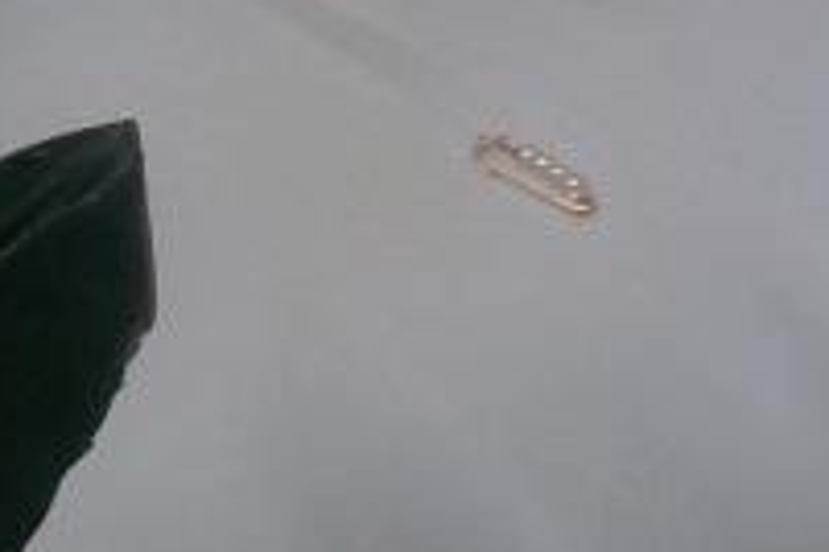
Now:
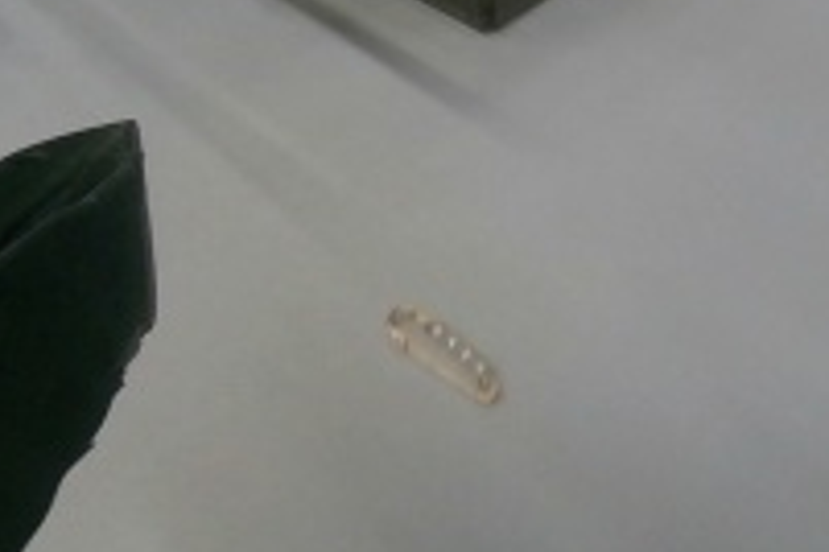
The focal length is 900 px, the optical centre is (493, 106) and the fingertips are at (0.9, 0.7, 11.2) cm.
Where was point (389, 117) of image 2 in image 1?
out of view
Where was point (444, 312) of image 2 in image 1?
[533, 138]
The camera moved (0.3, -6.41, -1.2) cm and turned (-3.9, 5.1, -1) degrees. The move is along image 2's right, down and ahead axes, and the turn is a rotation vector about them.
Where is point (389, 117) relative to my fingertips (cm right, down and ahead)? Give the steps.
Same point in image 1: out of view, so can't triangulate
Depth ≈ 31.6 cm
Right of the camera = (x - centre x) × depth / focal length = (389 - 493) × 31.6 / 900 = -3.7 cm
Down from the camera = (y - centre y) × depth / focal length = (117 - 106) × 31.6 / 900 = 0.4 cm
From the fingertips = (right, down, depth) - fingertips = (-3.7, 0.4, 31.6) - (0.9, 0.7, 11.2) = (-4.6, -0.3, 20.4) cm
Would the fingertips close on that exact spot? no
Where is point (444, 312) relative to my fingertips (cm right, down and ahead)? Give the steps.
Same point in image 1: (533, 138)
Lens distortion: small
Without the rotation = (533, 138) rotated by (3.9, -5.1, 1) degrees = (453, 77)
Shift in y = 77 - 312 = -235 px
Pixels from centre = 77 - 106 = -29 px
Depth = (focal length × move down - pixels from centre × move ahead) / shift = (900 × (-6.41) - (-29) × (-1.2)) / (-235) = (-5769 - 34.8) / (-235) = -5803.8 / (-235) = 24.7 cm
Right of the camera = (x - centre x) × depth / focal length = (444 - 493) × 24.7 / 900 = -1.3 cm
Down from the camera = (y - centre y) × depth / focal length = (312 - 106) × 24.7 / 900 = 5.7 cm
From the fingertips = (right, down, depth) - fingertips = (-1.3, 5.7, 24.7) - (0.9, 0.7, 11.2) = (-2.2, 5.0, 13.5) cm
Would the fingertips close on that exact spot? no
